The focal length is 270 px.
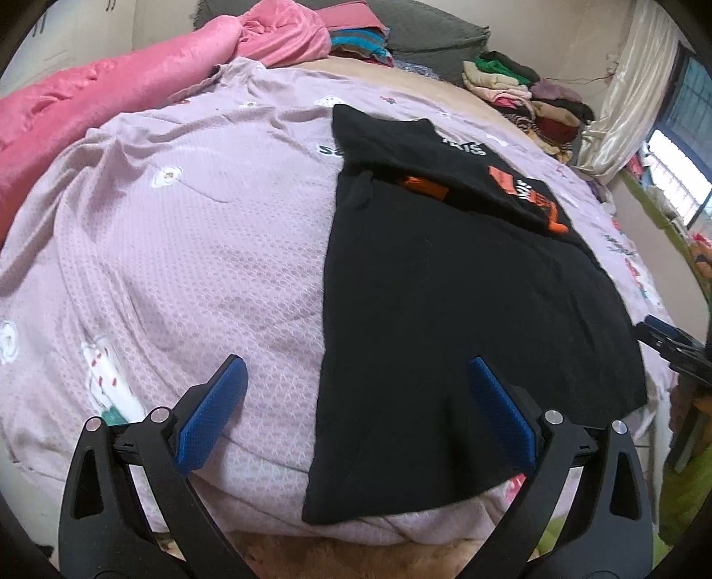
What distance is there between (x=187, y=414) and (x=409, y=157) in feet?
0.959

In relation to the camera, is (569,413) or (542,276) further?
(542,276)

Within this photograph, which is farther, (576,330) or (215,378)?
(576,330)

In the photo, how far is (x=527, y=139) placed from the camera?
91.0 cm

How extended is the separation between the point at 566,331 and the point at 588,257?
0.231 m

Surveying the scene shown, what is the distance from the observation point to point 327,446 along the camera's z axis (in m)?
0.102

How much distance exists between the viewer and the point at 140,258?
14.2cm

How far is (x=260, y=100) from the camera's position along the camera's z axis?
0.388 m

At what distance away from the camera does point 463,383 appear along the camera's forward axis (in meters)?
0.137

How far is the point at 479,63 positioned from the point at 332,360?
2.208 m

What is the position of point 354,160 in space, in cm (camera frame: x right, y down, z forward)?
(-0.1, -11.8, 24.5)

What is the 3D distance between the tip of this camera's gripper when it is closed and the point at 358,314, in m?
0.023

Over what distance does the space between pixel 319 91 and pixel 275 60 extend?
1.674ft

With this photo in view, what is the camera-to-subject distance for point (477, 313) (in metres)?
0.171

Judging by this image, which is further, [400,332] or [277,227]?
[277,227]

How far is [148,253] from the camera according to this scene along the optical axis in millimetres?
146

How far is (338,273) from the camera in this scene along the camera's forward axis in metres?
0.155

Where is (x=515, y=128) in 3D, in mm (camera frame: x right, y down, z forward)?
(759, -738, 986)

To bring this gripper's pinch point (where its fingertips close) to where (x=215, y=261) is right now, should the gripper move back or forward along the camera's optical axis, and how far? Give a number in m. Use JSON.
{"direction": "forward", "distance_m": 0.024}

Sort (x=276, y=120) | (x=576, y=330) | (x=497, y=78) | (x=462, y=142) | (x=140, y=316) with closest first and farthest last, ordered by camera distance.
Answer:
(x=140, y=316) → (x=576, y=330) → (x=276, y=120) → (x=462, y=142) → (x=497, y=78)

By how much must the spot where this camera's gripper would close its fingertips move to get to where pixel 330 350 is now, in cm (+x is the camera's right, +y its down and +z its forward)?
(-1.2, -0.2, 0.0)

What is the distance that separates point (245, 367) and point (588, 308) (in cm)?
32.0

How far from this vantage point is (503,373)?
0.148 meters

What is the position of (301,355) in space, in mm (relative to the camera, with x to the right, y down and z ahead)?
(-27, 36, 132)

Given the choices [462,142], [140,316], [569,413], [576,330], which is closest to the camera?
[140,316]

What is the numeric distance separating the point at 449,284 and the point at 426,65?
2.114 metres

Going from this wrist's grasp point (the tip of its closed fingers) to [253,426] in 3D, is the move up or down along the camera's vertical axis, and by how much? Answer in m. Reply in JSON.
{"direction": "down", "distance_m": 0.028}
